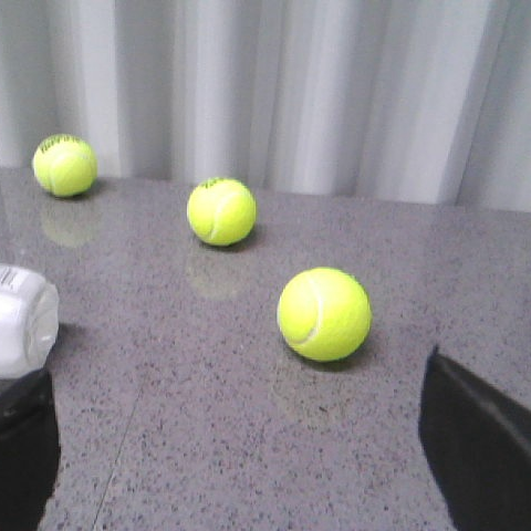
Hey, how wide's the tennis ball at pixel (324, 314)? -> about 2.6 inches
